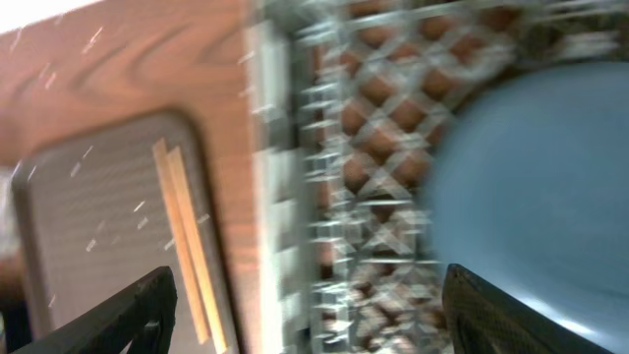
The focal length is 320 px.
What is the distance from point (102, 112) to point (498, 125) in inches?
17.47

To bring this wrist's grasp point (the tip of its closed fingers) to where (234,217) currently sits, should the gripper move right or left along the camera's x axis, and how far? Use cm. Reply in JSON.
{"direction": "left", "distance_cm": 8.8}

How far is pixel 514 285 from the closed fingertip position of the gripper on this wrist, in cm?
17.3

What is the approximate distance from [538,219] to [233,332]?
32.6 cm

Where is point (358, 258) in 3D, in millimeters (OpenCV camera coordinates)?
(46, 81, 311)

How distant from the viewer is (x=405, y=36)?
296mm

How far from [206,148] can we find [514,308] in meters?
0.348

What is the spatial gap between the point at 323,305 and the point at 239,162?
0.177m

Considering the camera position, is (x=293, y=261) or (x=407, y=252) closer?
(x=293, y=261)

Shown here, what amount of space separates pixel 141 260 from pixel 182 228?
76mm

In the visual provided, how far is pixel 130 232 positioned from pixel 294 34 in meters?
0.311

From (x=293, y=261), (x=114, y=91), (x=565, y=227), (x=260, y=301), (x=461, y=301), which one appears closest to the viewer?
(x=461, y=301)

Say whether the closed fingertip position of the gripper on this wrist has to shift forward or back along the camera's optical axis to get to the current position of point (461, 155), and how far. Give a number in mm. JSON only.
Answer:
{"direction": "forward", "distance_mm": 126}

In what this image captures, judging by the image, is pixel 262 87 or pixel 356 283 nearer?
pixel 262 87

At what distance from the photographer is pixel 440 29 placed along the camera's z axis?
288mm

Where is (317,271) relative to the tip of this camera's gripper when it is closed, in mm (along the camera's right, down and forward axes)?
(7, 62, 228)

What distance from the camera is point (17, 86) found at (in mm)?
448

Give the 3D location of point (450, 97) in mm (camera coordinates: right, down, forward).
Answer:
(126, -70, 288)

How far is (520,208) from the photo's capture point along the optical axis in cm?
20.3

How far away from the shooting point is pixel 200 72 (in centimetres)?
36.7

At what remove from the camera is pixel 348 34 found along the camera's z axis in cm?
30.7

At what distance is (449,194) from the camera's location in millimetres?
221

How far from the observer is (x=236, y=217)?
36.4cm

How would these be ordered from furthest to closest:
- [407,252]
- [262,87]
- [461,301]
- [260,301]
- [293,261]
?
[260,301], [407,252], [293,261], [262,87], [461,301]

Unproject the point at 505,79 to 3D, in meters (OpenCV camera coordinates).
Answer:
(0.169, -0.084, 0.275)

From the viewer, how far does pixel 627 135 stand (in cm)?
18.7

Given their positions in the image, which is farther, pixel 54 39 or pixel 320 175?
pixel 54 39
